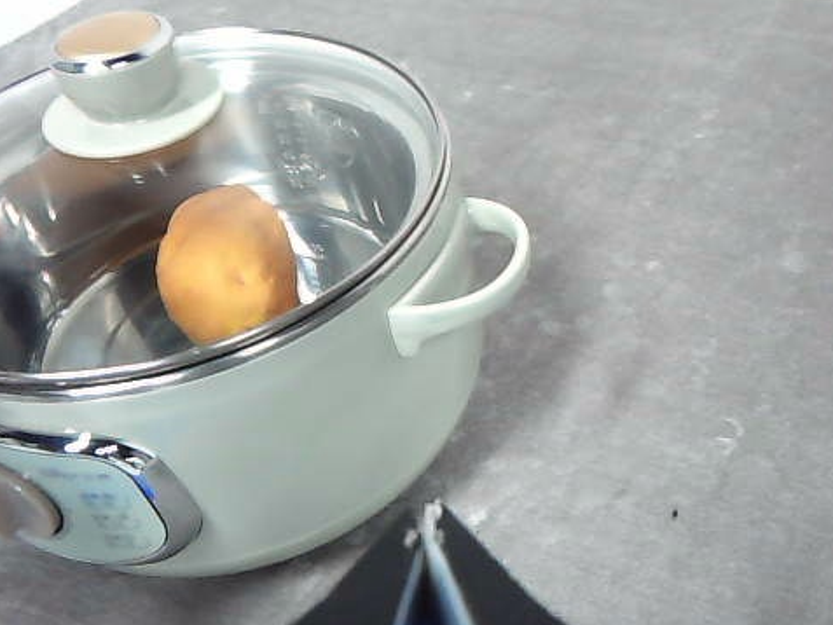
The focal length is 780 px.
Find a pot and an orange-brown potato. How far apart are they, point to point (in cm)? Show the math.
Pot: at (306, 428), depth ≈ 28.4 cm
Orange-brown potato: at (227, 264), depth ≈ 34.4 cm
Offset in the image plane ≈ 8.0 cm
Depth offset = 34.4 - 28.4 = 6.0 cm
Distance = √(offset in the image plane² + depth offset²) = √(8.0² + 6.0²) = 10.0 cm
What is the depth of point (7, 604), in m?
0.36
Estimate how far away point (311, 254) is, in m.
0.43
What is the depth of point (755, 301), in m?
0.43
